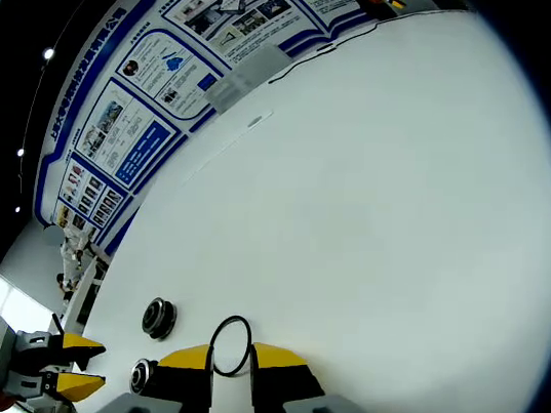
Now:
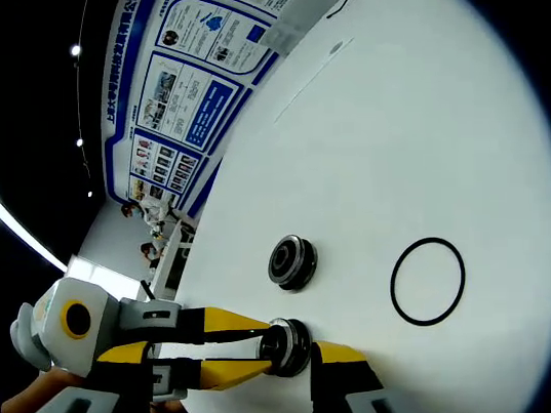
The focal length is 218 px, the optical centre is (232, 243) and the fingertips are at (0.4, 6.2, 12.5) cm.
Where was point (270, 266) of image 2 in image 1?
[143, 319]
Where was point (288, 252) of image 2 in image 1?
[154, 311]
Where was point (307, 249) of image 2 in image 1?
[167, 310]
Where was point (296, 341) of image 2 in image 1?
[150, 374]
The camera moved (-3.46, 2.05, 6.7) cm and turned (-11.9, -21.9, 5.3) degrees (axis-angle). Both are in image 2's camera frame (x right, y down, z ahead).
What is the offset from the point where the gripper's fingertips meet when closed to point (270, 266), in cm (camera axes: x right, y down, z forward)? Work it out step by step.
In image 1: (143, 319)
Lens distortion: too large to triangulate
Depth by eye ≈ 18.2 cm
Right of the camera ≈ 3.3 cm
Down from the camera ≈ 2.0 cm
From the fingertips = (right, down, depth) - fingertips = (3.3, 2.0, 18.2) - (0.4, 6.2, 12.5) = (2.9, -4.2, 5.7) cm
Is that point where the fingertips would close? no
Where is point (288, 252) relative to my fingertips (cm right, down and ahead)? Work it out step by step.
In image 1: (154, 311)
Lens distortion: too large to triangulate
Depth by eye ≈ 16.2 cm
Right of the camera = (x - centre x) · depth / focal length = (288 - 232) · 16.2 / 218 = 4.2 cm
Down from the camera = (y - centre y) · depth / focal length = (252 - 243) · 16.2 / 218 = 0.7 cm
From the fingertips = (right, down, depth) - fingertips = (4.2, 0.7, 16.2) - (0.4, 6.2, 12.5) = (3.8, -5.5, 3.7) cm
Is that point where the fingertips would close? no
